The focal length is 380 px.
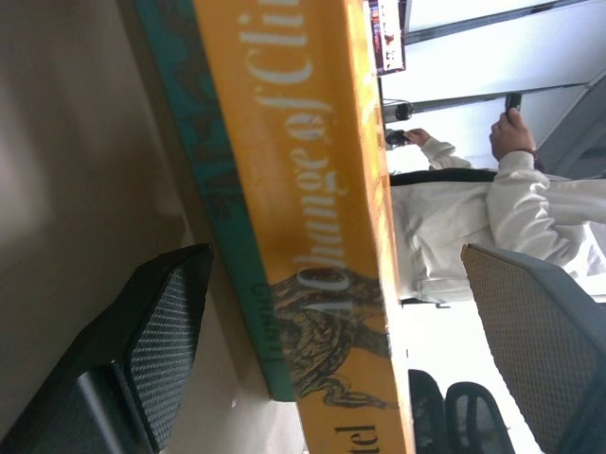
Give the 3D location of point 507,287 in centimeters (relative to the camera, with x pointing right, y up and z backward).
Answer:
(4.5, -1.3, -8.0)

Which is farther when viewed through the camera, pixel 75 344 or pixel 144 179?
pixel 144 179

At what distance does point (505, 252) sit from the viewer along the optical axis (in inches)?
3.44

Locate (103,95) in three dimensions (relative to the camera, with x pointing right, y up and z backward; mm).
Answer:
(-46, 31, -86)

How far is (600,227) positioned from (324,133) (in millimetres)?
1002

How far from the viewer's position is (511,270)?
0.08 m

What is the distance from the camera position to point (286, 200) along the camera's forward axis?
68mm

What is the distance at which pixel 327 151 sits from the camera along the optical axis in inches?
2.54

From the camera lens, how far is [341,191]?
0.07m

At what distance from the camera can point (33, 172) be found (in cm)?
7.0

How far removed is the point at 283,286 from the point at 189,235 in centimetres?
4.5

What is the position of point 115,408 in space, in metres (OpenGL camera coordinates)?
(-0.030, -0.029, -0.058)

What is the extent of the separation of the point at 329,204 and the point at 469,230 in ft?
2.98

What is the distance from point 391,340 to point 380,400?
19 mm

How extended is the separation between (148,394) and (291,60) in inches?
2.36

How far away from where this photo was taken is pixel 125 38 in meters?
0.09

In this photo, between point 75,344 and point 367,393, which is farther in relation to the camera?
point 367,393

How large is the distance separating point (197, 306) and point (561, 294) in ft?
0.24

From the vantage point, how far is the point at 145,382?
0.204 feet

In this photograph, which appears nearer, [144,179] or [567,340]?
[567,340]

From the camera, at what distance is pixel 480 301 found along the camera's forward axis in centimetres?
9.3
